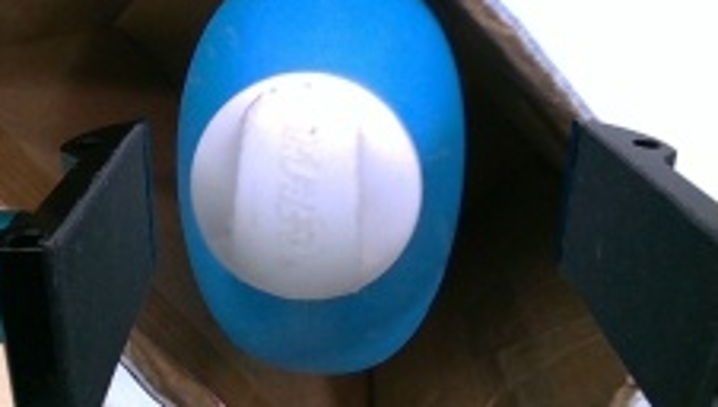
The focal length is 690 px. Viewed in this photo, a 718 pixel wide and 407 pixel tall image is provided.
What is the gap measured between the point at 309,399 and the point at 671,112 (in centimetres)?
19.2

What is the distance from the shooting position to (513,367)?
179mm

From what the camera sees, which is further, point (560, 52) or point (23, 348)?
point (560, 52)

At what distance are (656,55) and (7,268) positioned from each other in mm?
267

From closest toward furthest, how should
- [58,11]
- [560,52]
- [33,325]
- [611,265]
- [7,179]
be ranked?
1. [33,325]
2. [611,265]
3. [7,179]
4. [58,11]
5. [560,52]

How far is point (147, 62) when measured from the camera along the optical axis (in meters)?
0.269

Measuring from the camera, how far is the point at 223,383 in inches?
6.12

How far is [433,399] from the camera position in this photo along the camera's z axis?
19.5 cm

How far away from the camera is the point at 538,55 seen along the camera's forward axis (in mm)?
109

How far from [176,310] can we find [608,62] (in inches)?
7.96

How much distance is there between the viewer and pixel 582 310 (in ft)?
0.569

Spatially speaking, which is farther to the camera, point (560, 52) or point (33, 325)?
point (560, 52)

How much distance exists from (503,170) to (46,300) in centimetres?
22.7

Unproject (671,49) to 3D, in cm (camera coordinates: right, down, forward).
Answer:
(12.2, -6.1, 27.8)

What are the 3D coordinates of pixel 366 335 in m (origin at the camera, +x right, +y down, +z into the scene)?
(0.001, 0.025, 0.133)

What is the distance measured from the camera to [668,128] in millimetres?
286

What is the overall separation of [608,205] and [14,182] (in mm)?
115

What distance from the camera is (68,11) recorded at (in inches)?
7.90

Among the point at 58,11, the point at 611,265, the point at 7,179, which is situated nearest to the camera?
the point at 611,265

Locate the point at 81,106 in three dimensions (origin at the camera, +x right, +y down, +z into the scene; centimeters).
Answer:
(-8.0, -2.8, 19.1)

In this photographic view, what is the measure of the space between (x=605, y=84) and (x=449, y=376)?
0.482 ft

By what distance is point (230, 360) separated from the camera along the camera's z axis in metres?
0.164
